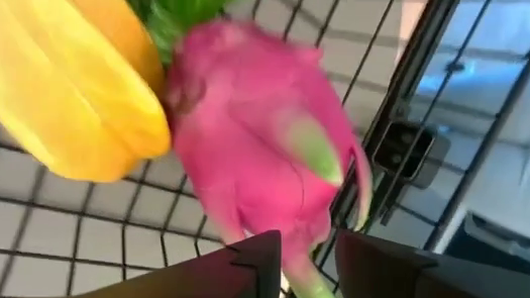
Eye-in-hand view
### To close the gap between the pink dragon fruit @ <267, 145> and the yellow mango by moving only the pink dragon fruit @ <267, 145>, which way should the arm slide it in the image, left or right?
Left.

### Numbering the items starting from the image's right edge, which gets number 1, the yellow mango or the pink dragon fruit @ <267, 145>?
The pink dragon fruit.

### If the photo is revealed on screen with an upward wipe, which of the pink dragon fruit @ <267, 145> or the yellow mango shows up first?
The pink dragon fruit.

